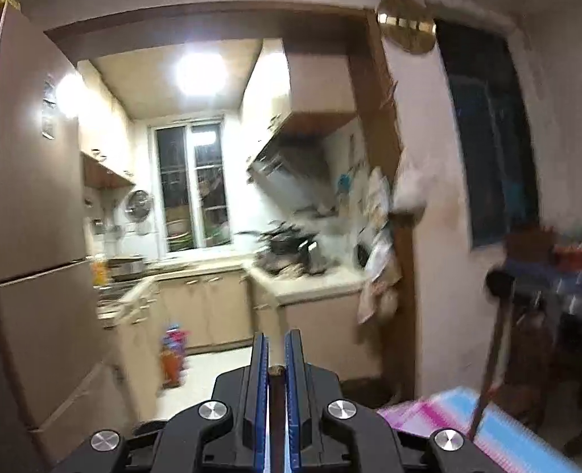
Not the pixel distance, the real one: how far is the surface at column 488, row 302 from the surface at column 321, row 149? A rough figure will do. ~1.5 meters
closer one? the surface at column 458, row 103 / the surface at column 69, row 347 the surface at column 69, row 347
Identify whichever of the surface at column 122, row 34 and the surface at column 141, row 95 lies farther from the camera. the surface at column 141, row 95
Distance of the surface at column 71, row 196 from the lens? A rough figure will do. ~1.0 meters
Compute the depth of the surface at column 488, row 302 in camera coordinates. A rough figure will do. ~1.7 meters
